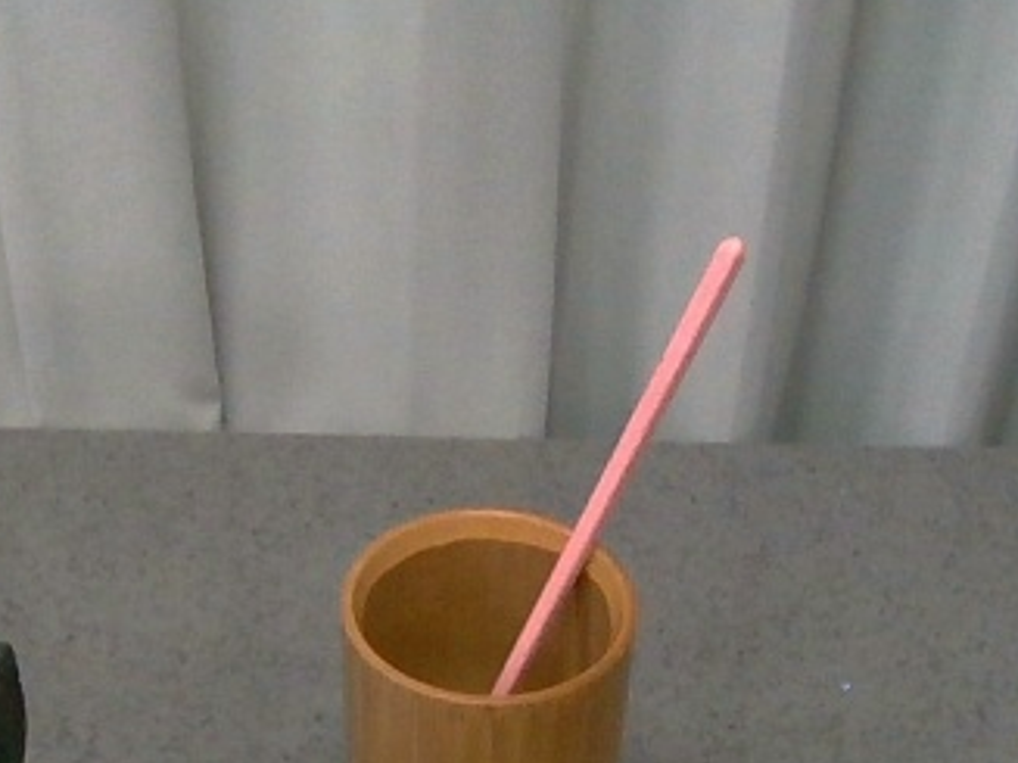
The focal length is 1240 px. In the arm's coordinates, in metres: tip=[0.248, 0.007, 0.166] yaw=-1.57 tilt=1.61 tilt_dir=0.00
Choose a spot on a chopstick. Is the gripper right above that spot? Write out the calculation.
Chopstick: pixel (624, 453)
Going straight down, the gripper lands: below the picture
Offset right in the picture ≈ 0.050 m
Offset up in the picture ≈ 0.224 m
Picture right, in the arm's axes = (cos(yaw), sin(yaw)) = (cos(-1.57), sin(-1.57)) = (0.001, -1.000)
Picture up, in the arm's axes = (-sin(yaw), cos(yaw)) = (1.000, 0.001)
Move = offset right × picture right + offset up × picture up = 0.050 × (0.001, -1.000) + 0.224 × (1.000, 0.001) = (0.224, -0.050) m
Goal = tip + move = (0.248, 0.007) + (0.224, -0.050) = (0.472, -0.043) m
Distance to move = √(0.224² + (-0.050)²) = 0.230 m
Lined up (within 0.02 m)? 0.230 ≥ 0.02, so no
